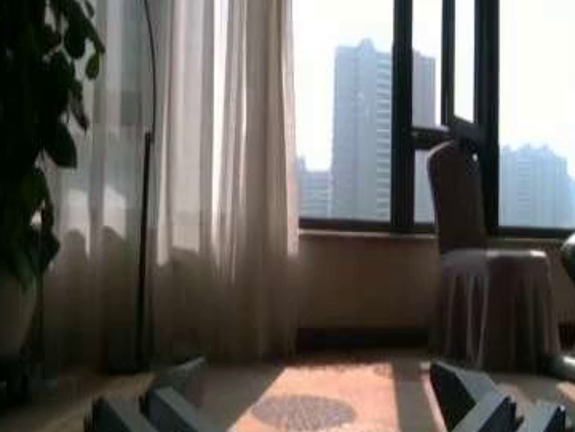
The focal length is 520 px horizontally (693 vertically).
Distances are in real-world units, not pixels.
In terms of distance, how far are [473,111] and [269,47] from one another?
143.0cm

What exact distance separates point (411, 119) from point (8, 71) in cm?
221.9

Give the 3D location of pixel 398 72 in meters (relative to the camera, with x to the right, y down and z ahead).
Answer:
(0.670, -0.648, 3.120)

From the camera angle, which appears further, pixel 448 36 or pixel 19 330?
pixel 448 36

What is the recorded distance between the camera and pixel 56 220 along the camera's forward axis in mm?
2321

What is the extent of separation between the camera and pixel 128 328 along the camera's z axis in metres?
2.391

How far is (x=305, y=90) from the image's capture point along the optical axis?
9.637ft

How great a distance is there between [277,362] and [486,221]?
1.590m

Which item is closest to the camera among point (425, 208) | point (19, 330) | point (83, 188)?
point (19, 330)

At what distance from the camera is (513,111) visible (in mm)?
3292

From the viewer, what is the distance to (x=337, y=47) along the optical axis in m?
3.018

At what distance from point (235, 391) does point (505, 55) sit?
2.410 metres

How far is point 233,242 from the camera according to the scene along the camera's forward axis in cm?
248.1

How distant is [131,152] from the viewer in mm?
2434

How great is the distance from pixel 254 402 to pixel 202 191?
89.5 cm

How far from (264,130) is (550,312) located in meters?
1.572

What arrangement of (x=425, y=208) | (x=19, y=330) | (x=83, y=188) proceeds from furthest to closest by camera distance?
(x=425, y=208) → (x=83, y=188) → (x=19, y=330)

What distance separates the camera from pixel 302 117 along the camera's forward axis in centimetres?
292.6

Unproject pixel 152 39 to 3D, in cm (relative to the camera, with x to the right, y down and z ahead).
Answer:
(-64.1, -62.8, 245.8)

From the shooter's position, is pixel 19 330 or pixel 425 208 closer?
pixel 19 330

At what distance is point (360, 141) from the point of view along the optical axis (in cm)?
305.6

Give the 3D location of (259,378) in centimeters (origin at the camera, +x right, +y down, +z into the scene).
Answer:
(-11.9, 51.3, 219.5)
